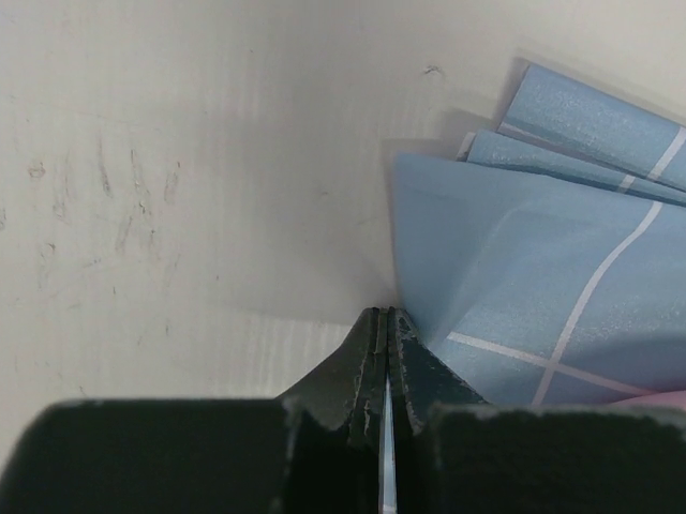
[INFO] distance camera to point x=568, y=126: 0.122 m
[INFO] point x=183, y=248 distance from point x=274, y=119: 0.051 m
[INFO] sensor-to-point x=183, y=248 distance: 0.152 m
[INFO] distance from point x=332, y=54 to point x=494, y=351: 0.105 m
